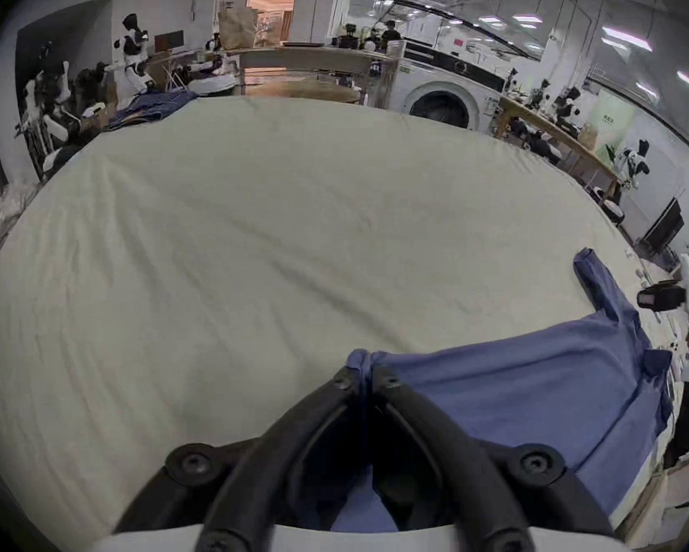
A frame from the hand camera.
The depth of point (290, 323) is 19 centimetres.
In camera coordinates, point (546, 239) has a depth of 32 centimetres.
Taking depth into account, point (476, 274) and point (290, 323) are 21 centimetres apart.
The vector from point (546, 239) to point (295, 252) has a length of 42 centimetres.
The camera is separated from point (476, 274) by 25 centimetres.
The camera sees point (295, 252) at a depth of 23 centimetres.
